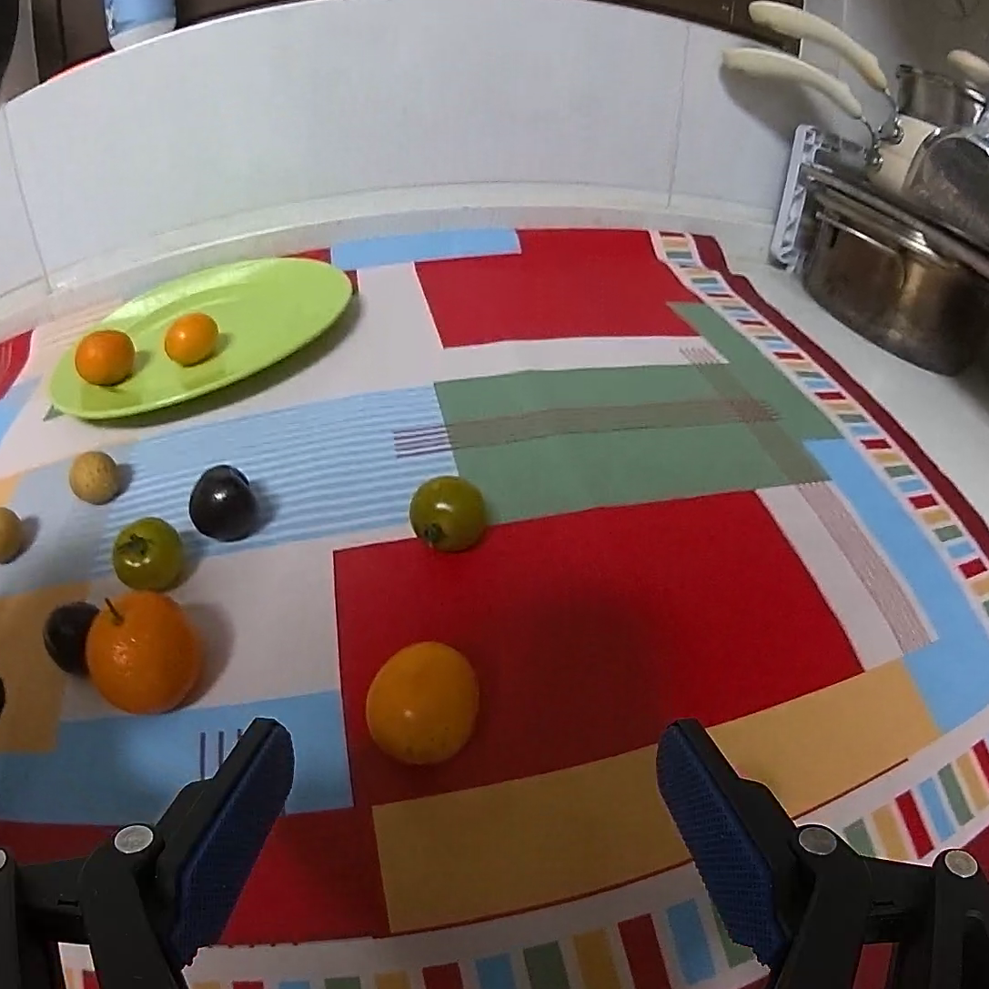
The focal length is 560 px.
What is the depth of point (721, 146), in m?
0.378
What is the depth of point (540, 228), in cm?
41.6
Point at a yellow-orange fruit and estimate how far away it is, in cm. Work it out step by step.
Location: (424, 701)
Endpoints: (422, 641), (422, 766)
Apparent size = 766 - 641 = 125 px
Actual size: about 3.4 cm
Depth = focal length * actual size / apparent size = 560 * 3.4 / 125 = 15.2 cm
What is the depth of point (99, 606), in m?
0.191
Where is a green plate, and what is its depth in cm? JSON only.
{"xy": [286, 307], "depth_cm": 33.7}
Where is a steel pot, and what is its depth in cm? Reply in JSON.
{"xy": [895, 289], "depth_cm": 31.7}
